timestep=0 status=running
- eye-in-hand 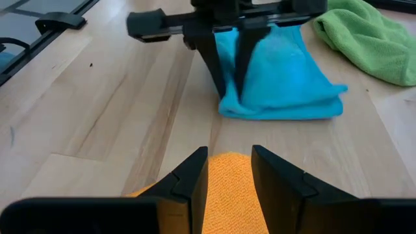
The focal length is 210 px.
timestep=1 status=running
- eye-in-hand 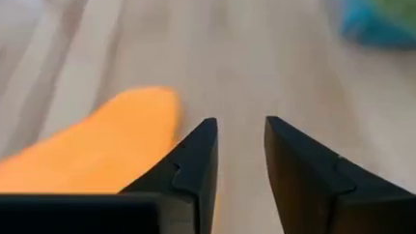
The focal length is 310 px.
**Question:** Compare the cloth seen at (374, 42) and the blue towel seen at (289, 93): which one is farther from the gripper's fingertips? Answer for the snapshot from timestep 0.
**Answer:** The cloth

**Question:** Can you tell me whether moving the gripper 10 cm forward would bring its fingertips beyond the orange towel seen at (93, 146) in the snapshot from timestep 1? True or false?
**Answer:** True

